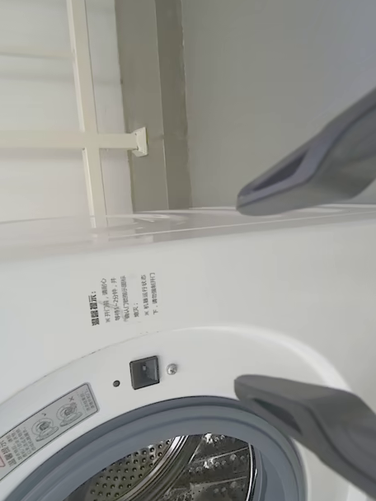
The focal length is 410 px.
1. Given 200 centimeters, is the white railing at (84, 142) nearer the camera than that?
Yes.
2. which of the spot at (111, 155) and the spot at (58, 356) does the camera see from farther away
The spot at (111, 155).
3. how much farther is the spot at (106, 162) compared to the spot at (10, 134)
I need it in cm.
18.4 centimeters.
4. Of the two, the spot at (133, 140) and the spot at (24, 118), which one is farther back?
The spot at (133, 140).
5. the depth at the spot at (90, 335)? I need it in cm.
24.8 centimeters.
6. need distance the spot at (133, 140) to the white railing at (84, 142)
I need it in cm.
15.1 centimeters.
